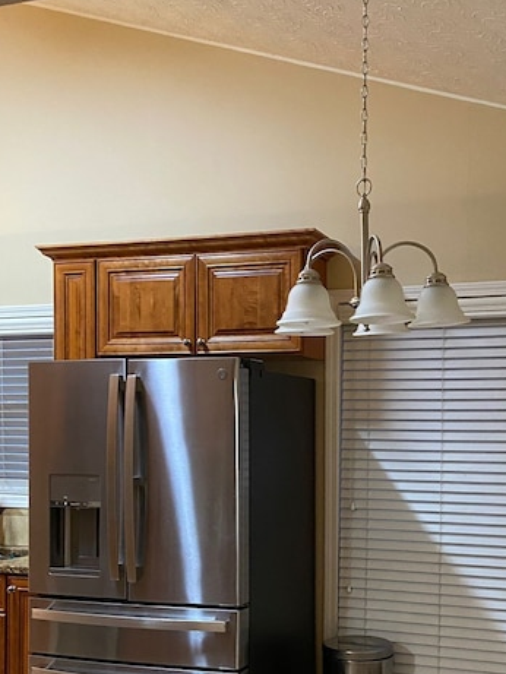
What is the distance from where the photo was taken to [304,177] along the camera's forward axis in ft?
14.3

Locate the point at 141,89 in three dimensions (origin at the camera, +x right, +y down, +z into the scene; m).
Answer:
(-0.51, -1.14, 4.72)

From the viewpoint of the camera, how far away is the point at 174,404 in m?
3.68

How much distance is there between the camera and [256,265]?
13.1ft

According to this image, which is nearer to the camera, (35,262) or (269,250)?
(269,250)

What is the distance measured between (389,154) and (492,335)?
35.3 inches

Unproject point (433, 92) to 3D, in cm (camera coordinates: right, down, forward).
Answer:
(76, -102, 417)

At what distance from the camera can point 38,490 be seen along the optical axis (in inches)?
155

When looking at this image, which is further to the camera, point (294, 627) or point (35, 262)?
point (35, 262)

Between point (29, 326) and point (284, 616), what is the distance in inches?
79.1

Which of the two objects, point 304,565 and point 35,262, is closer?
point 304,565

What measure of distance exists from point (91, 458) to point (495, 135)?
210 cm

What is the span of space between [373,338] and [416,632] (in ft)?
4.22

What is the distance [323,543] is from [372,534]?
228 mm

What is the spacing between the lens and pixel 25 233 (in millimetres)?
4938

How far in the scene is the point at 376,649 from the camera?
3.87 m

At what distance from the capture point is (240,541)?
3.57 meters

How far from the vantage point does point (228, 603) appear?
3547 millimetres

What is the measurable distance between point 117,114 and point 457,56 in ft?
5.95

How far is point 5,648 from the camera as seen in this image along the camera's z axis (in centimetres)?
420

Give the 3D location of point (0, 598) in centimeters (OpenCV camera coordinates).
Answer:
(-111, 115, 424)
